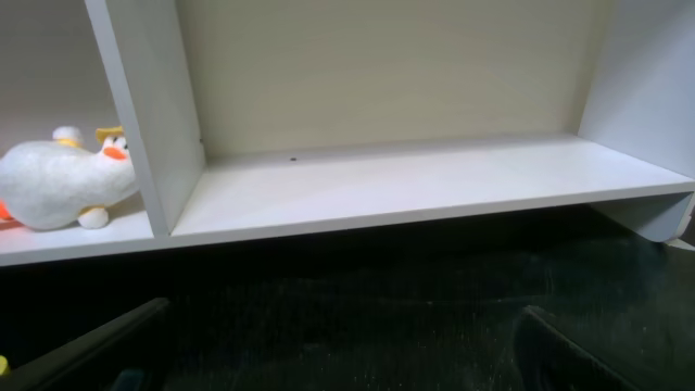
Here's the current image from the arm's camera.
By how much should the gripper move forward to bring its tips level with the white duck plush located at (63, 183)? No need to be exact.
approx. 18 centimetres

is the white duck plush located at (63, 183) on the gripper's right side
no

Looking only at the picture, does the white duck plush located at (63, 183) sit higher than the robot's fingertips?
yes

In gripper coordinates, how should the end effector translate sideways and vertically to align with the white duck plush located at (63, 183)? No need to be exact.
23 centimetres left, then 5 centimetres down

